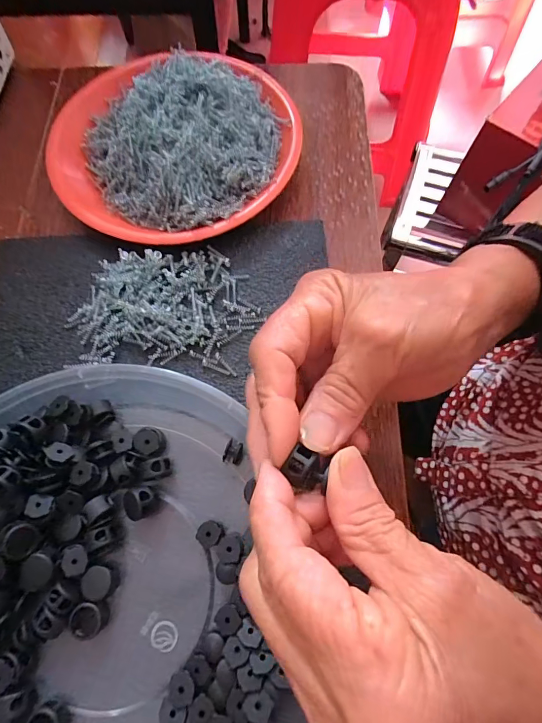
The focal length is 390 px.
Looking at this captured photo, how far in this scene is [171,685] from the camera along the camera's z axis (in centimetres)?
19.0

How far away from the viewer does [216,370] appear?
0.836 ft

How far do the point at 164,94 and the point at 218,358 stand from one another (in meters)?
0.213

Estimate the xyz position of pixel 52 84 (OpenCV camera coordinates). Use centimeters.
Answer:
(-20.6, -26.0, 36.3)

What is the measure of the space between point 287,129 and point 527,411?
0.908 feet

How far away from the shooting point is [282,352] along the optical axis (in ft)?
0.520

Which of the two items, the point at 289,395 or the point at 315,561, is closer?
the point at 315,561

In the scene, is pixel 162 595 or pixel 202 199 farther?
pixel 202 199

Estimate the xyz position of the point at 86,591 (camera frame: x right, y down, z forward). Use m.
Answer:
(-0.098, 0.121, 0.201)

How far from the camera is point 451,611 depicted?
0.110m

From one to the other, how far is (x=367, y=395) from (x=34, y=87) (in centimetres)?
42.9

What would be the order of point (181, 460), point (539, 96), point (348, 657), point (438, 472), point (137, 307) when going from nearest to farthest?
1. point (348, 657)
2. point (181, 460)
3. point (137, 307)
4. point (438, 472)
5. point (539, 96)

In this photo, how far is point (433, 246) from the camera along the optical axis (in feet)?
1.876

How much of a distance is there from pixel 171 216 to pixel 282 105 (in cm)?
13.4

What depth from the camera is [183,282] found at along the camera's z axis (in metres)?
0.272

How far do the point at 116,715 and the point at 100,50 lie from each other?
148.1 cm

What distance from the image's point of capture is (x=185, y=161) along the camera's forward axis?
0.908 feet

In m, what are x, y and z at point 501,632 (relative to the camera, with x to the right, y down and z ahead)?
(0.066, 0.078, 0.112)

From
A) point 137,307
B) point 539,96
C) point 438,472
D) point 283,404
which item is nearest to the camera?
point 283,404

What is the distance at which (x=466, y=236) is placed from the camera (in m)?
0.565

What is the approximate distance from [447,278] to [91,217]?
24.5 cm

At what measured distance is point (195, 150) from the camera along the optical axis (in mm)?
279

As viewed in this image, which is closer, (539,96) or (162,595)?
(162,595)
